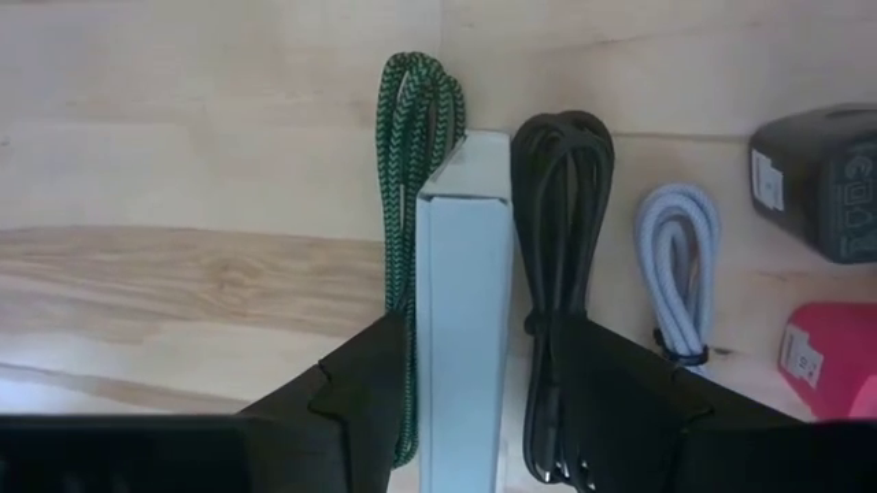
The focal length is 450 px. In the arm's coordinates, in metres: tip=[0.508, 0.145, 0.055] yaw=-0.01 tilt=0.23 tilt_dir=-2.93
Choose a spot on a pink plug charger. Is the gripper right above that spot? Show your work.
Pink plug charger: pixel (829, 337)
Going straight down, the gripper lands at: (484, 324)
Gap right in the picture ≈ 0.103 m
Gap up in the picture ≈ -0.020 m
Picture right, in the arm's axes = (cos(yaw), sin(yaw)) = (cos(-0.01), sin(-0.01)) = (1.000, -0.010)
Picture up, in the arm's axes = (-sin(yaw), cos(yaw)) = (0.010, 1.000)
Move = gap right × picture right + gap up × picture up = 0.103 × (1.000, -0.010) + (-0.020) × (0.010, 1.000) = (0.103, -0.021) m
Goal = tip + move = (0.508, 0.145) + (0.103, -0.021) = (0.611, 0.124) m
Distance to move = √(0.103² + (-0.021)²) = 0.105 m
Lined up (within 0.02 m)? 0.105 ≥ 0.02, so no
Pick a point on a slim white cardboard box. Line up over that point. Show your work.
Slim white cardboard box: pixel (448, 248)
Going straight down, the gripper lands at: (484, 324)
Gap right in the picture ≈ -0.004 m
Gap up in the picture ≈ 0.028 m
Picture right, in the arm's axes = (cos(yaw), sin(yaw)) = (cos(-0.01), sin(-0.01)) = (1.000, -0.010)
Picture up, in the arm's axes = (-sin(yaw), cos(yaw)) = (0.010, 1.000)
Move = gap right × picture right + gap up × picture up = -0.004 × (1.000, -0.010) + 0.028 × (0.010, 1.000) = (-0.004, 0.028) m
Goal = tip + move = (0.508, 0.145) + (-0.004, 0.028) = (0.504, 0.173) m
Distance to move = √((-0.004)² + 0.028²) = 0.028 m
Lined up before moving (within 0.02 m)? 0.028 ≥ 0.02, so no
